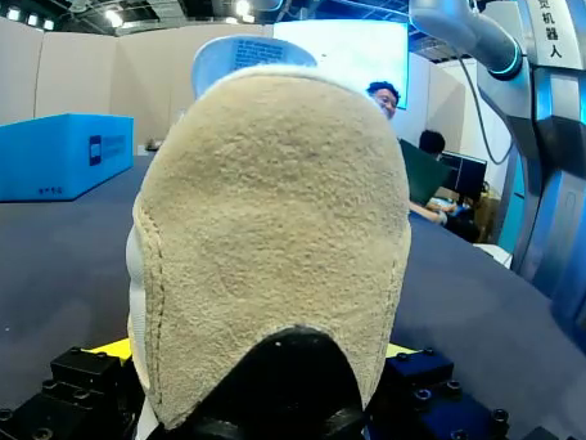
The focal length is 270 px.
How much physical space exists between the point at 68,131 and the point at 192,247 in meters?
0.415

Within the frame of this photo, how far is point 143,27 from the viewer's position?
10.415 ft

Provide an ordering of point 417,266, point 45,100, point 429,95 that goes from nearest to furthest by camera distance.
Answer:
point 417,266 < point 45,100 < point 429,95

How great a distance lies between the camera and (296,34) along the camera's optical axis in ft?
5.771

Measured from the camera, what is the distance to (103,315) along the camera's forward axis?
13.0cm

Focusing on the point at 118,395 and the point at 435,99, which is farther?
the point at 435,99

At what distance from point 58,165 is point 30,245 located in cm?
18.7

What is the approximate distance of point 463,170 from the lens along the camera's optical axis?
214.5 cm

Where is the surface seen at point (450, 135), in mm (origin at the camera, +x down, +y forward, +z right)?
(-921, 2519, 1747)

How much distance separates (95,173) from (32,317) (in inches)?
15.52

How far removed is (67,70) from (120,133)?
224.4 cm

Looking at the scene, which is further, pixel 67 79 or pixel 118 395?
pixel 67 79

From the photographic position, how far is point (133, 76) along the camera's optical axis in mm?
2013

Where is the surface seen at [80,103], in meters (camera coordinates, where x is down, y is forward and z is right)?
(-1.154, 1.805, -1.942)

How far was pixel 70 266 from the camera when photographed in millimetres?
167

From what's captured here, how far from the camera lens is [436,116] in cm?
235.8

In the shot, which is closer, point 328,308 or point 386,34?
point 328,308

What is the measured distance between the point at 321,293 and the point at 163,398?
0.159 ft

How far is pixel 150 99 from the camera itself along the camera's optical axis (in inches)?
83.12

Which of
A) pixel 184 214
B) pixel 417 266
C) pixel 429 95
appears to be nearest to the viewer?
pixel 184 214

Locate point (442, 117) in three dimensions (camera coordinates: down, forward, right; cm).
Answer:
(-106.8, 240.2, 160.0)

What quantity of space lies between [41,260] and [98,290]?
87 millimetres

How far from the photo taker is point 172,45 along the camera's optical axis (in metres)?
1.968
